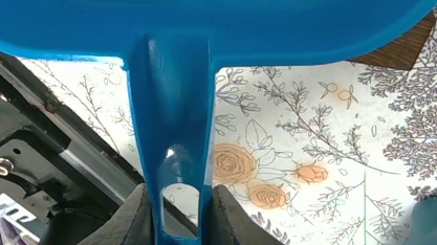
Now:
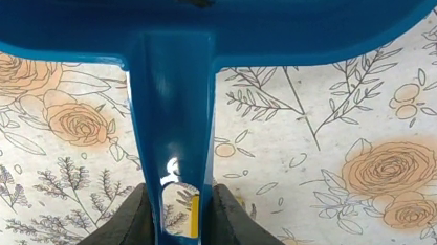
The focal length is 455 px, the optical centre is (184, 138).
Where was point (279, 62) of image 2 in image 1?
moved
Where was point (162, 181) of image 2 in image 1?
moved
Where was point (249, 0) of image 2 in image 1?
moved
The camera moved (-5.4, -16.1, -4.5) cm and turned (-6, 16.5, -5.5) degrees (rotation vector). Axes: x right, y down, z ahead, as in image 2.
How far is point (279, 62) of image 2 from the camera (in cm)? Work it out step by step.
Match in image 1: it moved, so can't triangulate
Estimated depth: about 10.2 cm
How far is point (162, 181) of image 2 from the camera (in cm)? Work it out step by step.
Match in image 1: it moved, so can't triangulate
Estimated depth: about 12.3 cm
